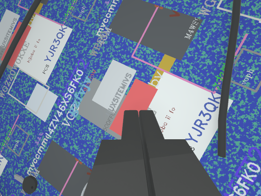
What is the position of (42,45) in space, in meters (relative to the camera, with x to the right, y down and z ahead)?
(-0.140, -0.084, 0.181)

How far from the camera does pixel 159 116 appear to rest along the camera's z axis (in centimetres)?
13.7

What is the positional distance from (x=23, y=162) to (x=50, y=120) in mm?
80

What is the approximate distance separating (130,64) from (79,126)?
0.364ft

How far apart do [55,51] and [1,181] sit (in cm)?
22.6

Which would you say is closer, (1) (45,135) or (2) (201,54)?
(2) (201,54)

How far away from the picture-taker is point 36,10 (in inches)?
7.43

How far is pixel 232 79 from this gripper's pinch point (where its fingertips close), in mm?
113

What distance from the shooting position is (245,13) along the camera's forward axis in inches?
4.95

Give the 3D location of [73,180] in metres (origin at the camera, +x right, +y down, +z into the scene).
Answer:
(-0.079, 0.114, 0.155)

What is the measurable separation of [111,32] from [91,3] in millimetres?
60

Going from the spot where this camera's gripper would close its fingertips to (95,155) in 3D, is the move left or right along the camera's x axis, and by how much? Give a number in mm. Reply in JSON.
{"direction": "left", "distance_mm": 54}

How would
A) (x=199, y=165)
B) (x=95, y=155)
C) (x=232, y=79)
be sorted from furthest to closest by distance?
(x=95, y=155) → (x=232, y=79) → (x=199, y=165)

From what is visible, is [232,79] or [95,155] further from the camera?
[95,155]

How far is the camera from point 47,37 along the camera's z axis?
0.18 m

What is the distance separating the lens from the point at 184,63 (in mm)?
135

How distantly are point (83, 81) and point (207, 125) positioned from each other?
0.17m

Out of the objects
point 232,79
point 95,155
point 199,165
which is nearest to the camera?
point 199,165

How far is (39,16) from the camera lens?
0.19 m

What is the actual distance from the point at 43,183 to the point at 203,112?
238mm

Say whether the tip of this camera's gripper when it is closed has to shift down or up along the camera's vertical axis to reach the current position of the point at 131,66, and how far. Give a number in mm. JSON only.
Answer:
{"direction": "up", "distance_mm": 62}

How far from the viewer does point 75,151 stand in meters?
0.16

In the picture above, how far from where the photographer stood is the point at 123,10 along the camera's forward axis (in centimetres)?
15.6

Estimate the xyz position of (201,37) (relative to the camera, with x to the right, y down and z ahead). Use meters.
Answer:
(0.084, -0.072, 0.133)

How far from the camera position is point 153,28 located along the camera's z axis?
0.15 meters

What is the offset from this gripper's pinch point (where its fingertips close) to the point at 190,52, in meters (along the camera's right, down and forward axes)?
(0.064, -0.075, 0.026)
